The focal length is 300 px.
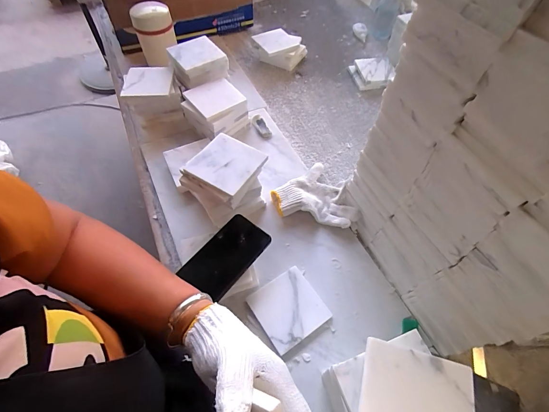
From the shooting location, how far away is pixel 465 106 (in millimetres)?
290

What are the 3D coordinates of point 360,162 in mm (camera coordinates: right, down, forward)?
(139, -70, 481)

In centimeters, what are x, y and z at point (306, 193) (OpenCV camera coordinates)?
(6.4, -2.6, 59.8)

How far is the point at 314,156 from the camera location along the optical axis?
2.267ft

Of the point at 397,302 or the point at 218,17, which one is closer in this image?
the point at 397,302

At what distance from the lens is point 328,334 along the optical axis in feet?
1.540

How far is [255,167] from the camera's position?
0.492 metres

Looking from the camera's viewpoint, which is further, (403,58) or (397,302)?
(397,302)

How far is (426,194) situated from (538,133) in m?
0.153

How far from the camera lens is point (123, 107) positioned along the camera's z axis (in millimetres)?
734

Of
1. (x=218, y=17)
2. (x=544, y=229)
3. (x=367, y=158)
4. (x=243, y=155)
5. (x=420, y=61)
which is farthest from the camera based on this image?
(x=218, y=17)

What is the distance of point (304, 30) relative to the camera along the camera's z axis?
100.5cm

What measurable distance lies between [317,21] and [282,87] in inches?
14.20

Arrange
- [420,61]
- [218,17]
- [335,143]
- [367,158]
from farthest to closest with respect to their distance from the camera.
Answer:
[218,17] → [335,143] → [367,158] → [420,61]

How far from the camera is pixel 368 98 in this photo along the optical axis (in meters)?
0.783

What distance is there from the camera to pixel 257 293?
0.492 metres

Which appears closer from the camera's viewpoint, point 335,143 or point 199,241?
point 199,241

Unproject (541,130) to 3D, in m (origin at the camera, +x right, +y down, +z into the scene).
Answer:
(0.212, -0.060, 0.234)

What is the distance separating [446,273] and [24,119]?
2493 mm

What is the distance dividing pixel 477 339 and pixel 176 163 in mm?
577

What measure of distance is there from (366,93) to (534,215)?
1.996 ft

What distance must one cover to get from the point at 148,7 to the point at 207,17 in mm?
190

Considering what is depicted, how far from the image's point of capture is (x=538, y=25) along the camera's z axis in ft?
0.710
